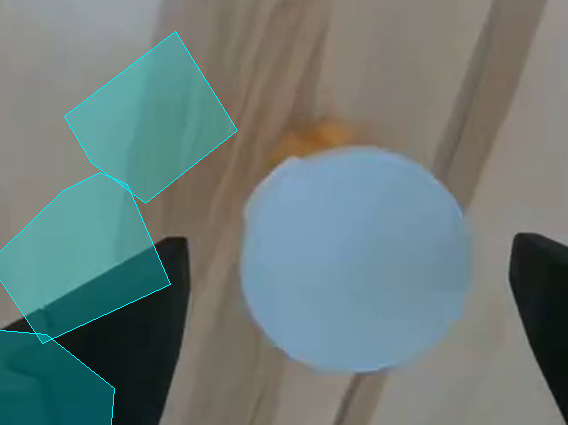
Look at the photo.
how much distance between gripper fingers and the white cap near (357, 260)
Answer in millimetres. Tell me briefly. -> Right now, the white cap near (357, 260) is 5 millimetres from the gripper tips.
